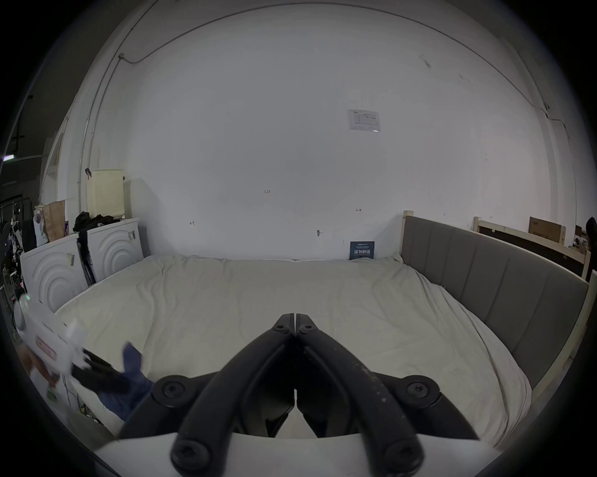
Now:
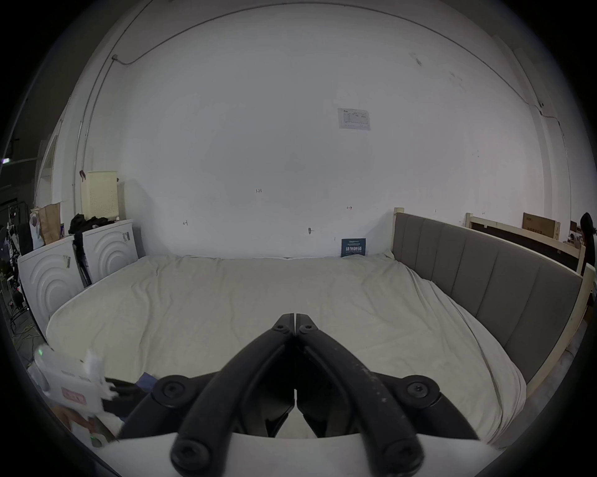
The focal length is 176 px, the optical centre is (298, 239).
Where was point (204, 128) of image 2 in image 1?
[212, 127]
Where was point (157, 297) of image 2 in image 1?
[162, 297]
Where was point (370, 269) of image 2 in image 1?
[379, 273]
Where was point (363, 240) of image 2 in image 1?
[372, 243]
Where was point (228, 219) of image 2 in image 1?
[235, 220]
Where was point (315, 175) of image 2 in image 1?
[324, 177]
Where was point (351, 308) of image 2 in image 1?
[361, 313]
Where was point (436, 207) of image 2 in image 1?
[445, 211]
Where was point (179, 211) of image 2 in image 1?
[186, 210]
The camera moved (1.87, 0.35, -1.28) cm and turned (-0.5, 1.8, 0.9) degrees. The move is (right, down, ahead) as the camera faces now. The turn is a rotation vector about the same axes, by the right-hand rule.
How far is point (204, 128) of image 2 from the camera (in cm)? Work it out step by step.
In image 1: (212, 127)
Lens distortion: too large to triangulate
Depth ~ 104.9 cm
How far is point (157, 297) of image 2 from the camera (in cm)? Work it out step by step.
In image 1: (162, 297)
Lens distortion: too large to triangulate
Depth ~ 60.8 cm
